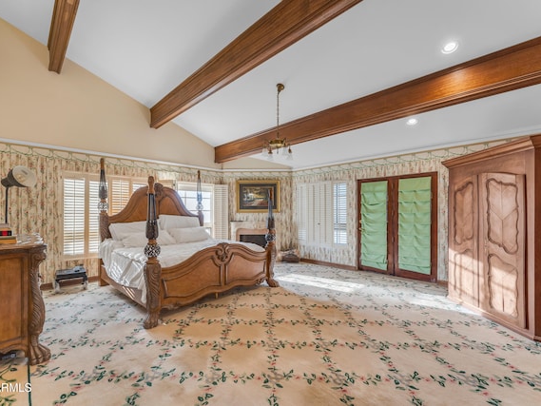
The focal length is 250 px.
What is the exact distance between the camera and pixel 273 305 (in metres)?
3.54

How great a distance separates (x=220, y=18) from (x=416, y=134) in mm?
3617

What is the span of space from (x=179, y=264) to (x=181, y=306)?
645mm

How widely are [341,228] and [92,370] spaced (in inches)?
201

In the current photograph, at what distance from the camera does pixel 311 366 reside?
215cm

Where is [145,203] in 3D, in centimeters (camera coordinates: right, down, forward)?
(-242, 2, 488)

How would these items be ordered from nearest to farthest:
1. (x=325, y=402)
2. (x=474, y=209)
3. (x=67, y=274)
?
(x=325, y=402) → (x=474, y=209) → (x=67, y=274)

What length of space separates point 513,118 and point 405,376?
3.89 m

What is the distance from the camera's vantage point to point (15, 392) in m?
1.82

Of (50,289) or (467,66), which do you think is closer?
(467,66)

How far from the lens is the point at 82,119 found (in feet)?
14.8

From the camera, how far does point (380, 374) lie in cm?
207

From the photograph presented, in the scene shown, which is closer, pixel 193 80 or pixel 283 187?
pixel 193 80

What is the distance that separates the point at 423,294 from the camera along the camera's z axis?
4130mm

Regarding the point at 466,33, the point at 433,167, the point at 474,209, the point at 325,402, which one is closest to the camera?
the point at 325,402

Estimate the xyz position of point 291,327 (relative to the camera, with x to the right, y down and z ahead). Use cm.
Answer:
(24, 141, 287)

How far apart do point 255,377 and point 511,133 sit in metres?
5.02

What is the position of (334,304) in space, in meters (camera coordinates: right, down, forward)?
(0.90, 1.45, 3.61)

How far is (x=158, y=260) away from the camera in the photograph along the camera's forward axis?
312cm

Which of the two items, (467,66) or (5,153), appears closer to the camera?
(467,66)

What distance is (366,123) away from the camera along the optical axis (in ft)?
12.5

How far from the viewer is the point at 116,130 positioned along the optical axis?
16.2 feet

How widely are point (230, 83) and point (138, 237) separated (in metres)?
2.83
